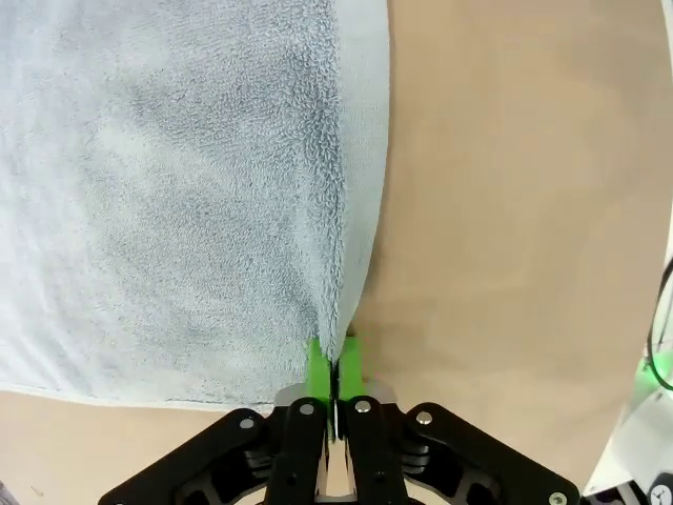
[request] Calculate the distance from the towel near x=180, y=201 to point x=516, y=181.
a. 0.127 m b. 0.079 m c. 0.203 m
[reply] a. 0.127 m
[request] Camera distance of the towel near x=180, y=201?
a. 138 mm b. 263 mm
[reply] a. 138 mm
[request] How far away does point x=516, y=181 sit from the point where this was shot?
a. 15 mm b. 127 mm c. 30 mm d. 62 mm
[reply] b. 127 mm
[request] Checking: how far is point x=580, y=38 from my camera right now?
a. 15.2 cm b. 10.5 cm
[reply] b. 10.5 cm
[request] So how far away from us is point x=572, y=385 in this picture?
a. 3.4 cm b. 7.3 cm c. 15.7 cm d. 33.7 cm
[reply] c. 15.7 cm
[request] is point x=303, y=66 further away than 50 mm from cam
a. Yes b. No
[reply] a. Yes
